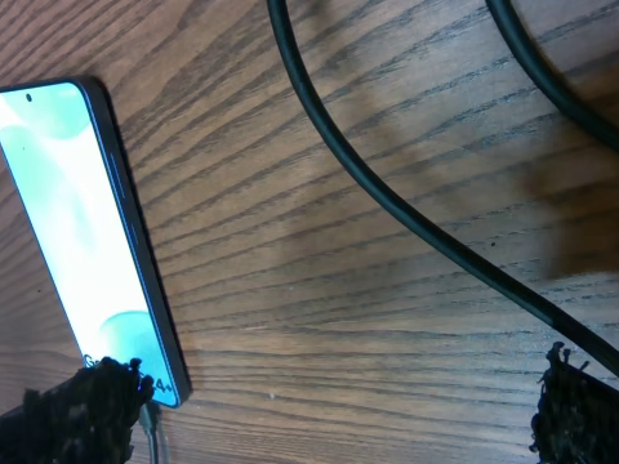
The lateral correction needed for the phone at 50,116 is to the left.
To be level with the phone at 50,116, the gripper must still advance 9.9 centimetres.
